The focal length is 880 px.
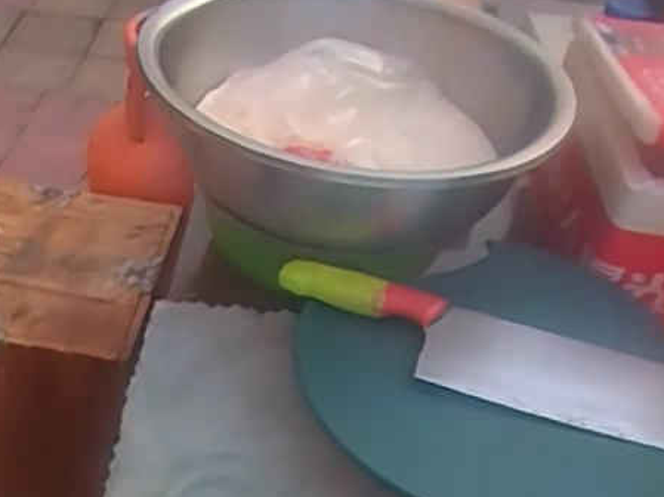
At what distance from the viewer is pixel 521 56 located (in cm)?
81.9

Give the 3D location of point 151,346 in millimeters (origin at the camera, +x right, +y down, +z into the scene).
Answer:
(-150, 82, 727)

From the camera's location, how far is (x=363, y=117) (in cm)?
75.6

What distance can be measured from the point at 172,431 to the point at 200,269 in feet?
0.850

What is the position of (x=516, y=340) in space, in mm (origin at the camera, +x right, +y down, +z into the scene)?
(141, 71, 677)

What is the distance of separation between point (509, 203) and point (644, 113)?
26.9 cm

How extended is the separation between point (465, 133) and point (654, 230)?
0.189 m

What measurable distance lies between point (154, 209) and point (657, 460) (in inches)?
23.68

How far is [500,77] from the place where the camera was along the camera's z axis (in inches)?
33.77

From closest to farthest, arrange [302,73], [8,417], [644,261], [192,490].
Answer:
[192,490], [302,73], [644,261], [8,417]

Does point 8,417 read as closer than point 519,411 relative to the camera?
No

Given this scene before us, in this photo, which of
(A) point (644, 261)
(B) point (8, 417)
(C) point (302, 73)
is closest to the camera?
(C) point (302, 73)

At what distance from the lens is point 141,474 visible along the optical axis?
0.625 m

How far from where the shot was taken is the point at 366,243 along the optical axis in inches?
28.72

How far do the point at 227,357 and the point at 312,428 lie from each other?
9.9cm

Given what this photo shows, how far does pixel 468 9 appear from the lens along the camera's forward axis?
867 mm

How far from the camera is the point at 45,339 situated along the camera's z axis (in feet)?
2.703

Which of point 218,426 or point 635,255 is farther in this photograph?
point 635,255

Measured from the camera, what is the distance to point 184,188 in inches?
50.02

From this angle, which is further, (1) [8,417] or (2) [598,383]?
(1) [8,417]

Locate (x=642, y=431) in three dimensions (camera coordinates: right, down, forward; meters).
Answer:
(0.217, 0.127, 0.621)

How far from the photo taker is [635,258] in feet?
2.595

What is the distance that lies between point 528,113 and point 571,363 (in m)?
0.305
